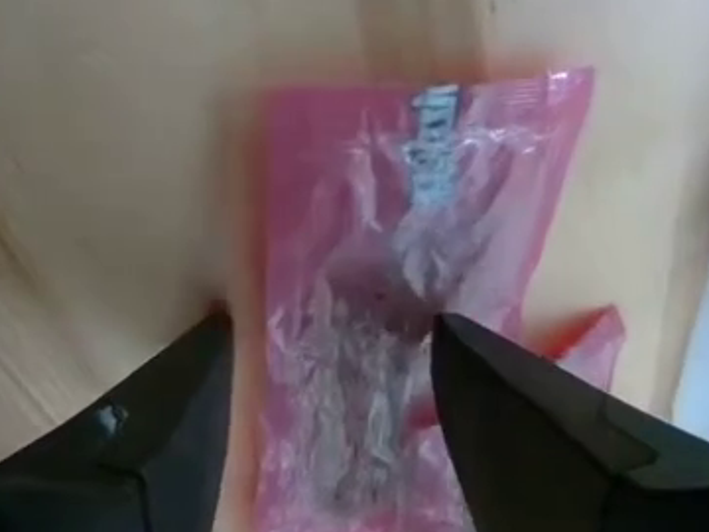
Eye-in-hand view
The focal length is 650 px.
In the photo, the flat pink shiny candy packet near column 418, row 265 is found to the right of the gripper.
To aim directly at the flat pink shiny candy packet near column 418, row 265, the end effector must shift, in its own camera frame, up.
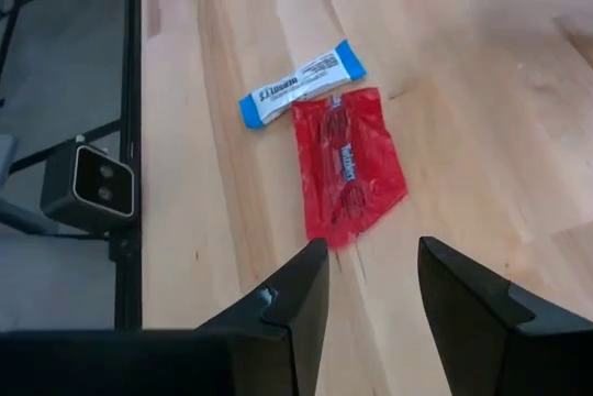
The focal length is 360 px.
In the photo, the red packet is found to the left of the gripper.
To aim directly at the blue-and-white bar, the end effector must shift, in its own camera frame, up.
